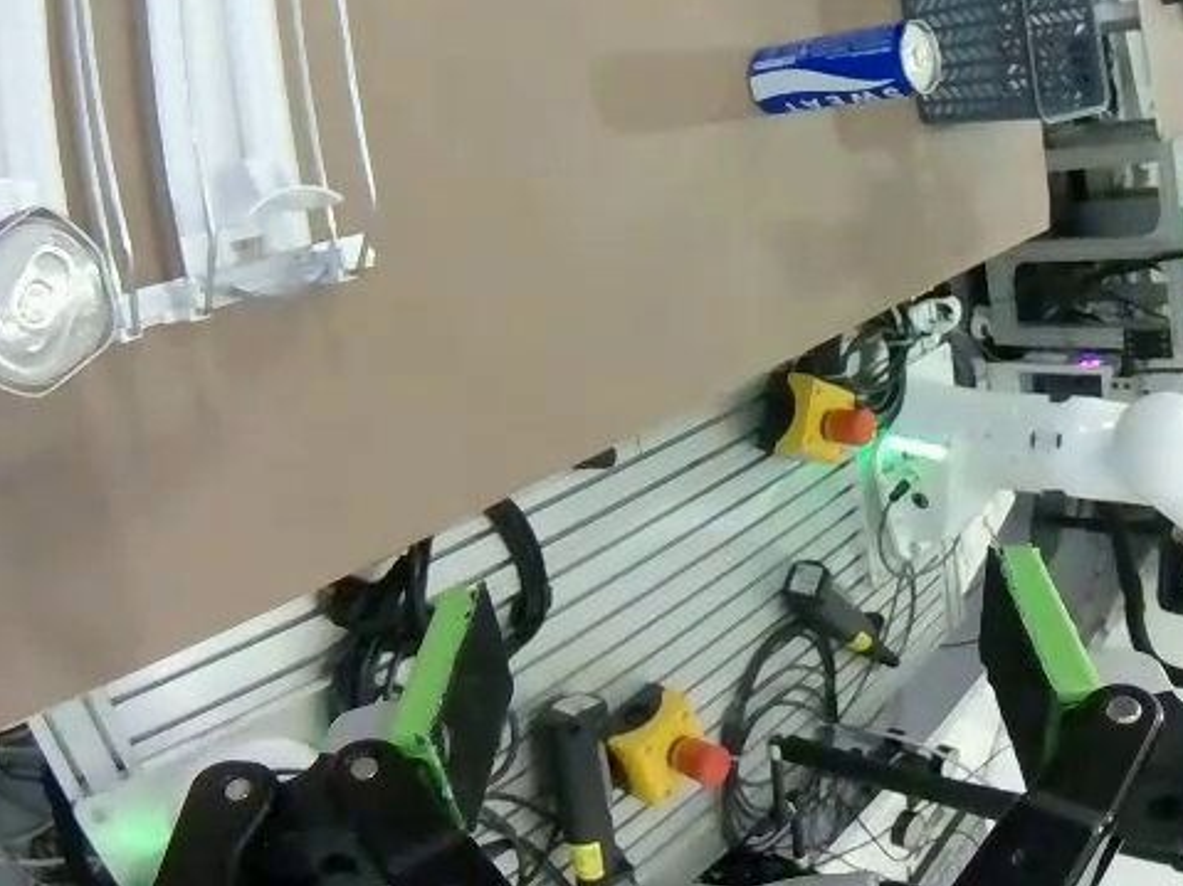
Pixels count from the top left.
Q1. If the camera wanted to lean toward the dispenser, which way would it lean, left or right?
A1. Left

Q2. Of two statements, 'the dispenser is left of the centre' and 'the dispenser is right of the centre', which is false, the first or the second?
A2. The second

